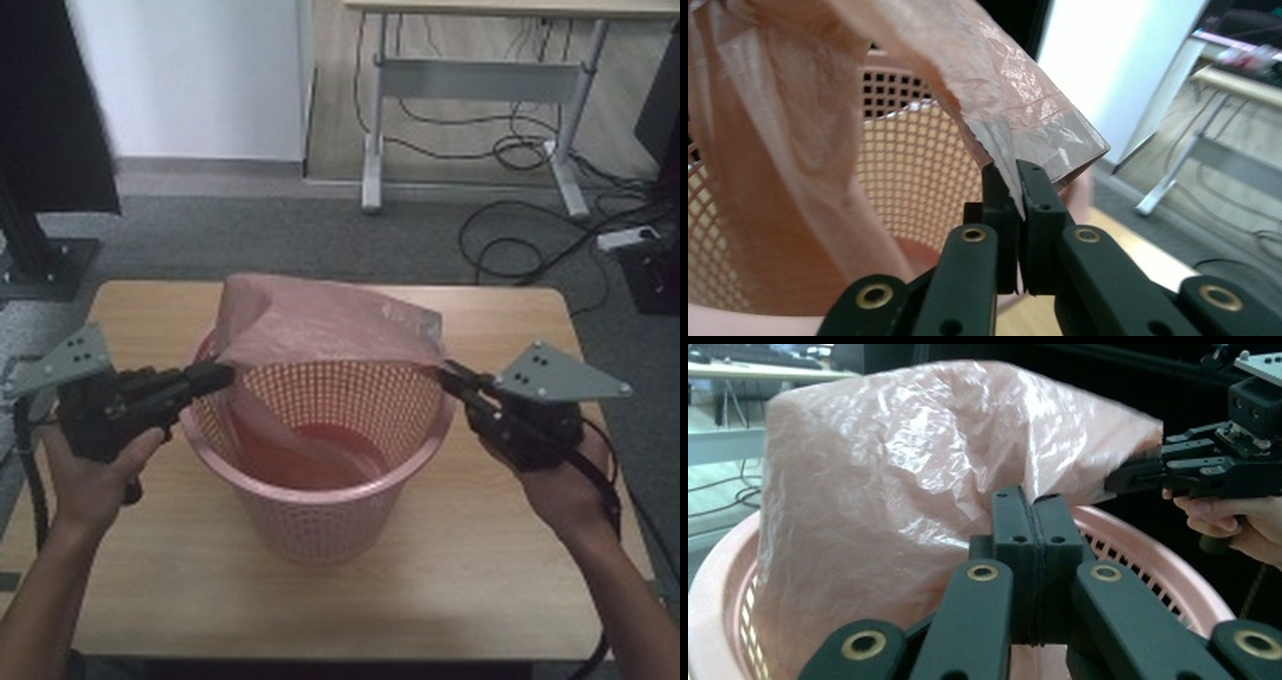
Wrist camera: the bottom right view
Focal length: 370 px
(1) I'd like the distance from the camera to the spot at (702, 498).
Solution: approx. 1915 millimetres
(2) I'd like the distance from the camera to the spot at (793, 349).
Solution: approx. 1792 millimetres
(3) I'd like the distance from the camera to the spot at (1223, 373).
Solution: approx. 1014 millimetres
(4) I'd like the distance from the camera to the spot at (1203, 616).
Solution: approx. 205 millimetres
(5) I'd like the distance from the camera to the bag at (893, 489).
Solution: approx. 145 millimetres
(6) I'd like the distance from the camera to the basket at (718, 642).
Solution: approx. 129 millimetres
